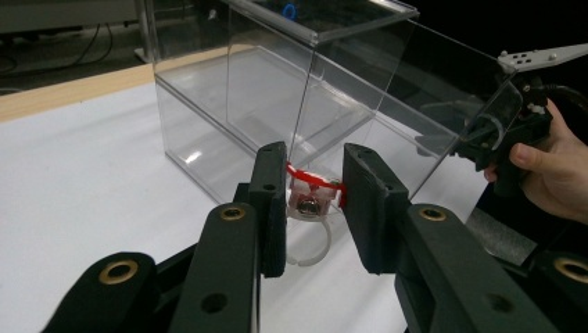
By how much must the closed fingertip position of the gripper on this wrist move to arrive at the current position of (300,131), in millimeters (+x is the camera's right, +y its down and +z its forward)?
(-5, -28, 111)

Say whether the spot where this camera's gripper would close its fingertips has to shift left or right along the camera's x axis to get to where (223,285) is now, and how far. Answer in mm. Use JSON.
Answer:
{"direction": "left", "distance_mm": 22}

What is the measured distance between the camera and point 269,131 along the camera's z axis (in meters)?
0.235

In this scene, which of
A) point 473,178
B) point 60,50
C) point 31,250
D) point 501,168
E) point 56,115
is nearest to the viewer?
point 31,250

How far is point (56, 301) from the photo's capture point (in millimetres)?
248

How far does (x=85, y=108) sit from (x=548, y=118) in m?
0.567

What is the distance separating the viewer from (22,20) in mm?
1336

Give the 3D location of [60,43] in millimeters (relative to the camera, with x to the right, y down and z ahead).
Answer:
(-1439, -757, 1837)

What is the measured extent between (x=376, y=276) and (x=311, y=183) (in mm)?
252

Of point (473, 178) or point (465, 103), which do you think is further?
point (473, 178)

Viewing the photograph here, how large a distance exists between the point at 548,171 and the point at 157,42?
16.03 inches

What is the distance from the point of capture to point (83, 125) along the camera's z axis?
40.1 centimetres

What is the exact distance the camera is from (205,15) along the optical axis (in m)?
0.226

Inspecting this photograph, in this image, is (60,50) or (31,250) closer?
(31,250)

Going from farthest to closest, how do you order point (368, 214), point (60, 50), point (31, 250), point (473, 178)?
point (60, 50), point (473, 178), point (31, 250), point (368, 214)

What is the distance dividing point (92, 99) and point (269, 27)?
1.261ft

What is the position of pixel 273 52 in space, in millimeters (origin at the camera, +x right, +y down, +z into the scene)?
(-13, -75, 195)

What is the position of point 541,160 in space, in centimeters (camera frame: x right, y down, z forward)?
(24.8, -0.7, 29.9)

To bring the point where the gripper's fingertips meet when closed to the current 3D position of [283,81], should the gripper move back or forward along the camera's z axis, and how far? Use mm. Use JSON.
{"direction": "forward", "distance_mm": 90}

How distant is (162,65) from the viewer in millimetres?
297

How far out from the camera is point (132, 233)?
0.303m

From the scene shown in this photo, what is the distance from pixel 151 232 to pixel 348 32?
26.4 centimetres

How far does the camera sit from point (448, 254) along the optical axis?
0.061 metres

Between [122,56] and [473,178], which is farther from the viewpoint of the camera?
[122,56]

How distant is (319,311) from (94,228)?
23.6 cm

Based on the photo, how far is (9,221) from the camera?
0.289 meters

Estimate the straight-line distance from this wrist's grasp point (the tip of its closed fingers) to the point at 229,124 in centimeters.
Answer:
17.2
